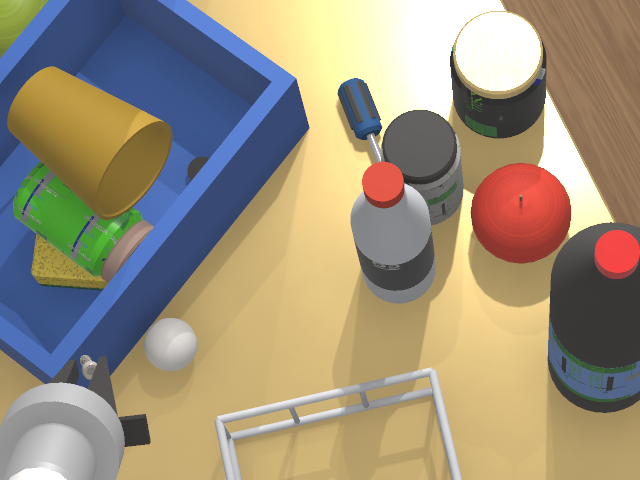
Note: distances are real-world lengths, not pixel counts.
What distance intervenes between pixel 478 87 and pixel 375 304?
0.656ft

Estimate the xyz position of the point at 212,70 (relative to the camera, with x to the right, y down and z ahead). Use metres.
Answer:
(-0.089, -0.140, 1.971)

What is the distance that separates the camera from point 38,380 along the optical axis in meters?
1.936

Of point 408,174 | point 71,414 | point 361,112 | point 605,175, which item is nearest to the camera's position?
point 71,414

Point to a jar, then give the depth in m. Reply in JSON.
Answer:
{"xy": [498, 74], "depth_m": 1.864}

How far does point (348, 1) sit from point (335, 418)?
35.7cm

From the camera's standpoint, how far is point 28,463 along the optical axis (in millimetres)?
1476

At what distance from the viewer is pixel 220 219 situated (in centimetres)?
192.3

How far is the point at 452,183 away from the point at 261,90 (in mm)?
174

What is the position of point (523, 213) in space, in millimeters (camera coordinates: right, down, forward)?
(159, -21, 1866)

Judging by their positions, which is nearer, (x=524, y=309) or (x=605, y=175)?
(x=524, y=309)

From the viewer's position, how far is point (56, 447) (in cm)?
149.9

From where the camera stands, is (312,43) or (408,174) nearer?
(408,174)

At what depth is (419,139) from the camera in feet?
6.028

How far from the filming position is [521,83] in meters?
1.860

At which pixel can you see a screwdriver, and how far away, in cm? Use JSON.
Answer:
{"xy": [361, 112], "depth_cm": 195.2}

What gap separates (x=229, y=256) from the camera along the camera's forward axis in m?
1.952

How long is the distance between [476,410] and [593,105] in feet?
2.954

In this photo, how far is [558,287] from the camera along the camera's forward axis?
5.488 ft
